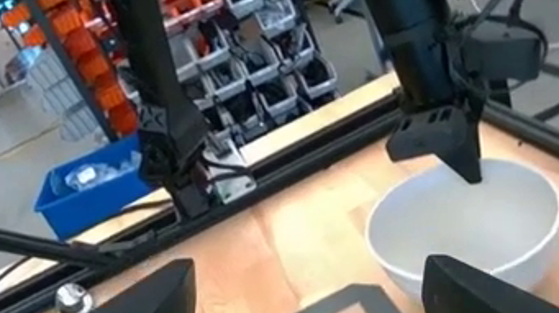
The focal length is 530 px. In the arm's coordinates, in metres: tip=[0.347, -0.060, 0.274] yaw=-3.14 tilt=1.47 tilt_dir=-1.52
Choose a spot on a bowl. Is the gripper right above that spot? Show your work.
Bowl: pixel (461, 223)
Going straight down, the gripper lands: below the image
Offset right in the image ≈ 0.082 m
Offset up in the image ≈ 0.315 m
Image right, in the arm's axes = (cos(yaw), sin(yaw)) = (cos(-3.14), sin(-3.14)) = (-1.000, -0.002)
Image up, in the arm's axes = (-sin(yaw), cos(yaw)) = (0.002, -1.000)
Move = offset right × image right + offset up × image up = 0.082 × (-1.000, -0.002) + 0.315 × (0.002, -1.000) = (-0.081, -0.315) m
Goal = tip + move = (0.347, -0.060) + (-0.081, -0.315) = (0.266, -0.375) m
Distance to move = √((-0.081)² + (-0.315)²) = 0.325 m
Lined up (within 0.02 m)? 0.325 ≥ 0.02, so no
